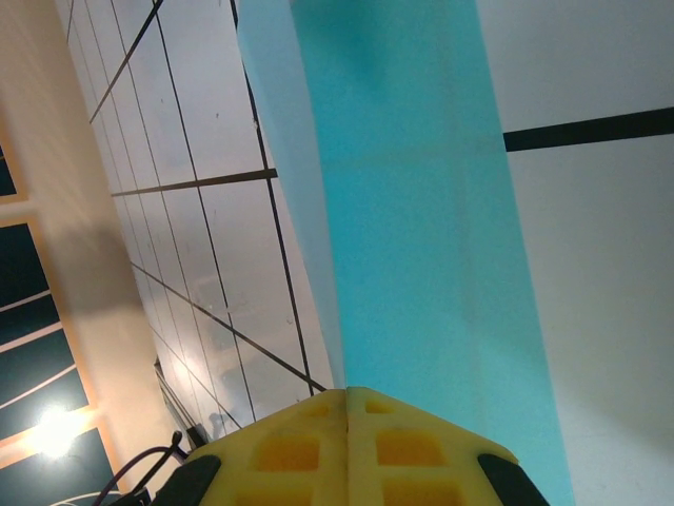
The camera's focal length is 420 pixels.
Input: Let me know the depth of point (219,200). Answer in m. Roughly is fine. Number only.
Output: 0.24
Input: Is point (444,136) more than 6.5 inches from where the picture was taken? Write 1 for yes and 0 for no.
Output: 0
